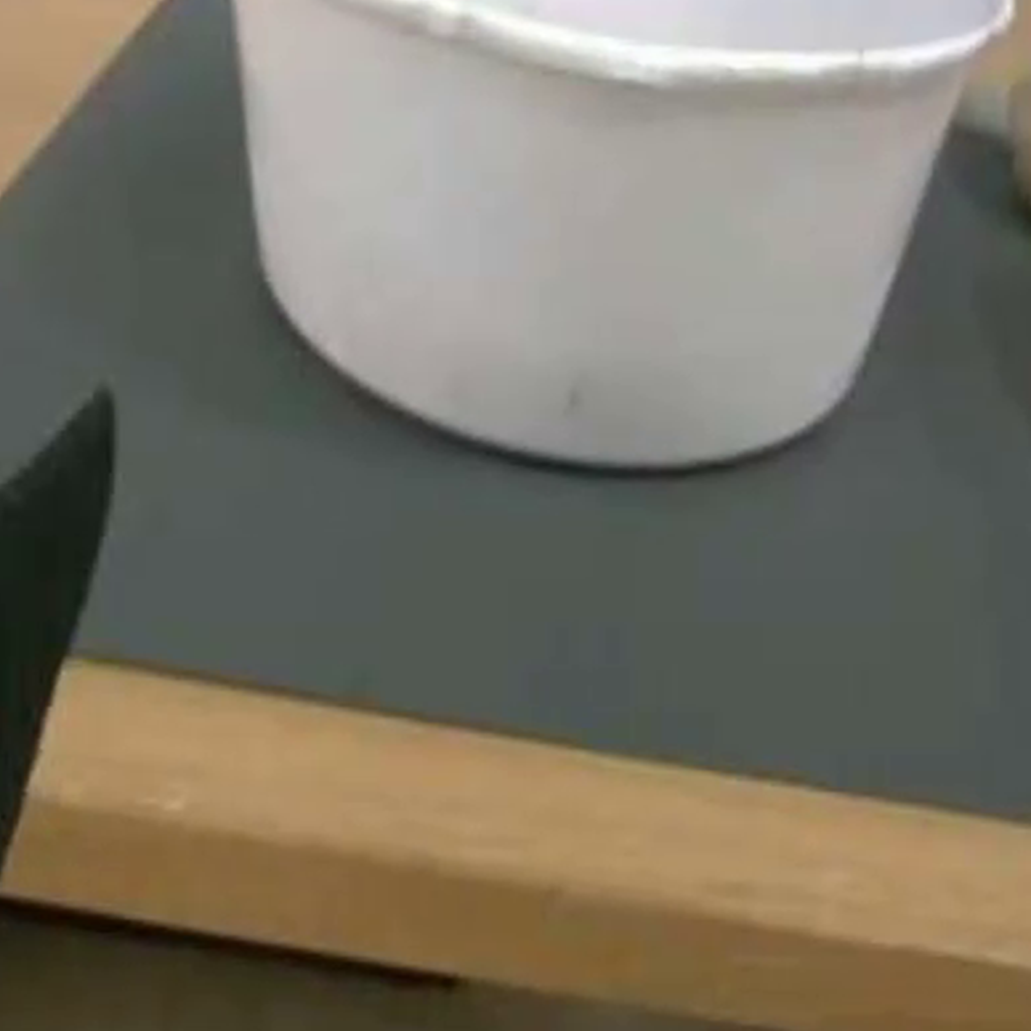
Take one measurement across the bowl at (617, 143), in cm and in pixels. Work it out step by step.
Physical size ≈ 18.3 cm
Endpoints: (232, 15), (907, 240)
Size in the image = √((907 - 232)² + (240 - 15)²) = 712 px
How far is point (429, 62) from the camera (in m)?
0.286
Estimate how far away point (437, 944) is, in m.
0.266
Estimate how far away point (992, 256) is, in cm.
47.0
